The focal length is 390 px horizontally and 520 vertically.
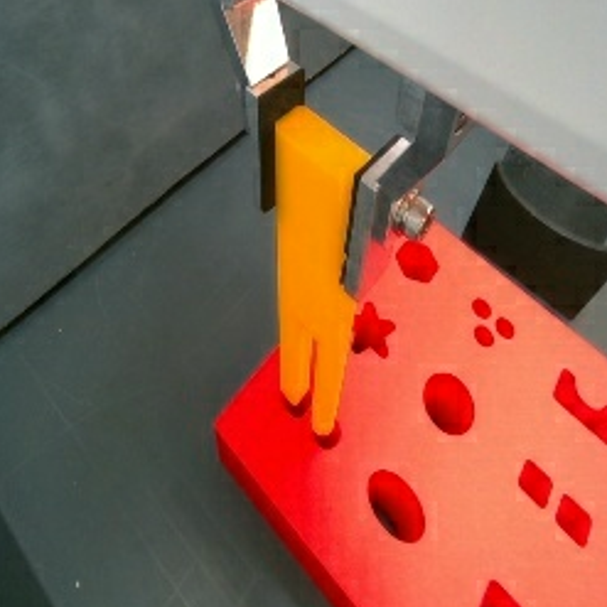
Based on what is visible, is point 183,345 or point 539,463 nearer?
point 539,463

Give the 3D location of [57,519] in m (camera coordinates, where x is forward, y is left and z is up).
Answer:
(0.253, 0.167, -0.110)

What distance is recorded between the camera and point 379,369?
0.897 feet

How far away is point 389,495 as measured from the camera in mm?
255

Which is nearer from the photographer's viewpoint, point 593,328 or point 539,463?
point 539,463

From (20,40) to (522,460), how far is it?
0.45 m

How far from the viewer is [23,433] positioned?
276 millimetres

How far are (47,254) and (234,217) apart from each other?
16.9cm

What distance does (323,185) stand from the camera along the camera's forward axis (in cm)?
13.3

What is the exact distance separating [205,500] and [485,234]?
32.3 centimetres

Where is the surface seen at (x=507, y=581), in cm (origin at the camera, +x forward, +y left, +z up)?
(22.0, -11.6, -11.9)

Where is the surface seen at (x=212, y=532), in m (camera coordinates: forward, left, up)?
(0.260, 0.062, -0.118)

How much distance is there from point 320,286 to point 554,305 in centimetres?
32.1

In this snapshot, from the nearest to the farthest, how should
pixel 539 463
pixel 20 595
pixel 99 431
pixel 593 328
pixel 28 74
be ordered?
1. pixel 20 595
2. pixel 539 463
3. pixel 99 431
4. pixel 28 74
5. pixel 593 328

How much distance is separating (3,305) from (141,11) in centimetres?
23.9

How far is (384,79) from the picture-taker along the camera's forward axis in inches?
21.19

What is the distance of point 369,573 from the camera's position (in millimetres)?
214

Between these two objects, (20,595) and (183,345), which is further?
(183,345)

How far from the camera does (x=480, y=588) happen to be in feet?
0.71

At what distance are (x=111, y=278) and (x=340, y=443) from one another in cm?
23.7

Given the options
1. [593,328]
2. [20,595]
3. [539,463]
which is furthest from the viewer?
[593,328]

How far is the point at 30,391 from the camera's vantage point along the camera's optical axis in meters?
0.29

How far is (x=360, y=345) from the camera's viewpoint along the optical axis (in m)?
0.32
